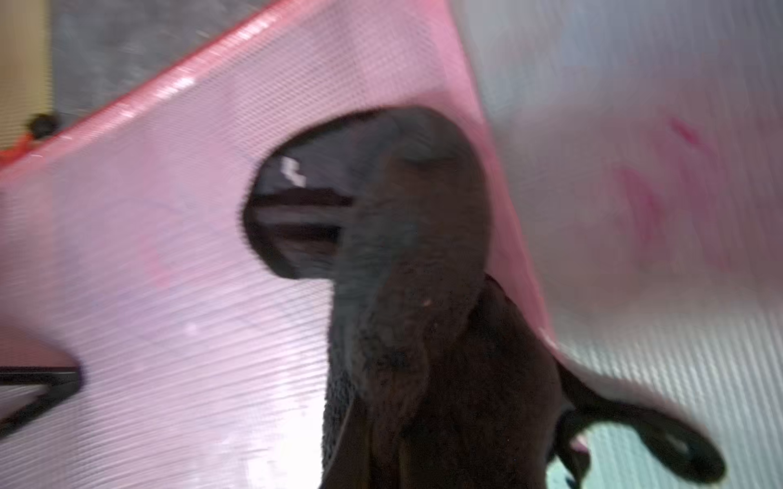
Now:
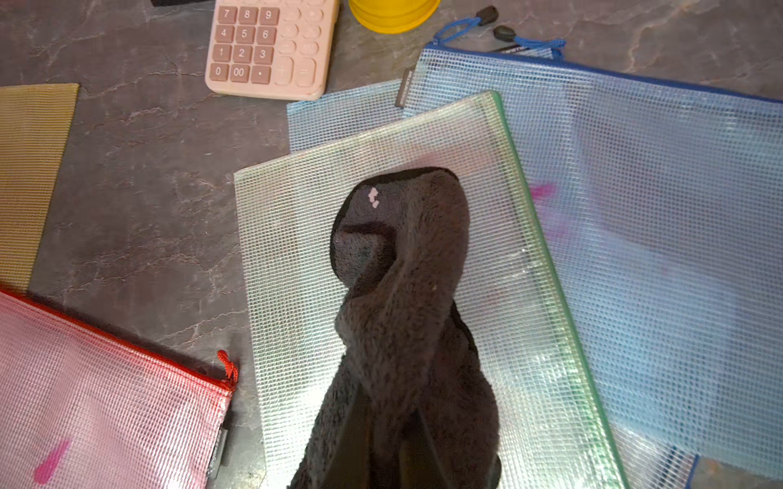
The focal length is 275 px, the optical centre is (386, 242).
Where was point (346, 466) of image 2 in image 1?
on the gripper
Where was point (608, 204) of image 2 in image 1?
out of view
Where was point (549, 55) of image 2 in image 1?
out of view
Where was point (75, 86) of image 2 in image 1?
out of view
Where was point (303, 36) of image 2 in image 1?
out of view
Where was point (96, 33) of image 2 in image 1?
out of view
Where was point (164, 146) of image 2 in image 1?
out of view
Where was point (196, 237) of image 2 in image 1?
out of view
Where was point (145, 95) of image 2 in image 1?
out of view
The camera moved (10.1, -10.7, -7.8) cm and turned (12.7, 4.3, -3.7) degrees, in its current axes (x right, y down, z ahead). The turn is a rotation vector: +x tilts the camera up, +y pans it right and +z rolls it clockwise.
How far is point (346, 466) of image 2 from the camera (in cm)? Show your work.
Match in image 1: it moves with the camera, so can't triangulate
Depth by eye ≈ 6.2 cm
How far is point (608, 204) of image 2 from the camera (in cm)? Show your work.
Match in image 1: out of view, so can't triangulate
Depth by eye ≈ 20.6 cm
